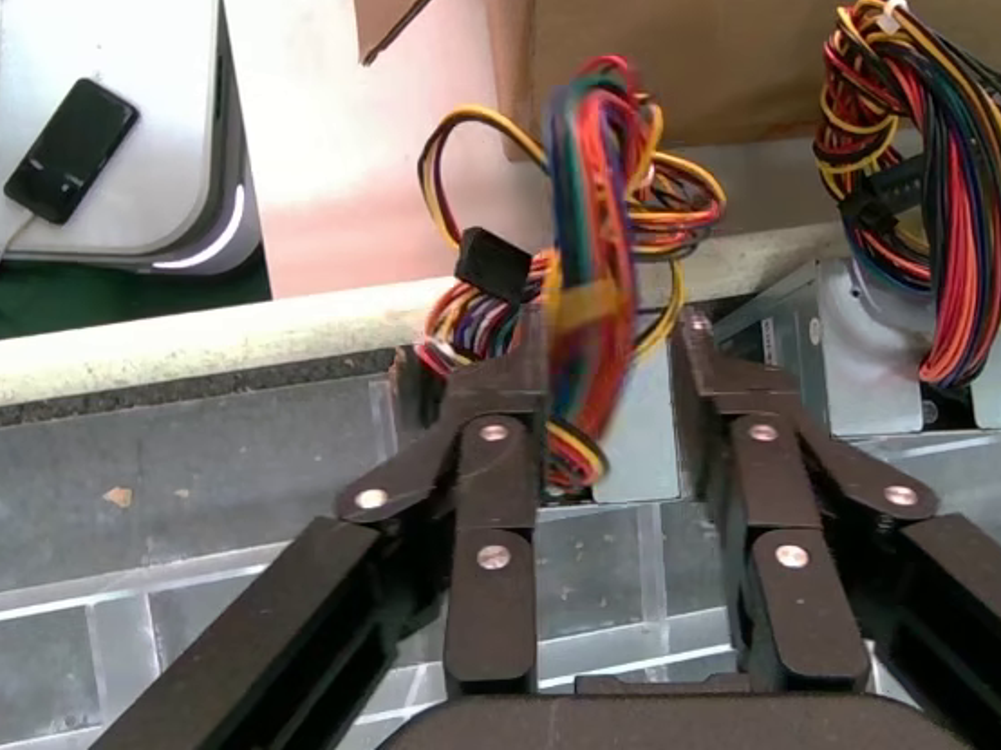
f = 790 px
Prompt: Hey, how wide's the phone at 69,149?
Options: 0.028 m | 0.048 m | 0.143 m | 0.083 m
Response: 0.083 m

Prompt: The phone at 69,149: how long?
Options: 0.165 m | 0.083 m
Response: 0.165 m

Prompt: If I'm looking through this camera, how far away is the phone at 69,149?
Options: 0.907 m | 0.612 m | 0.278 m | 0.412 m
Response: 0.907 m

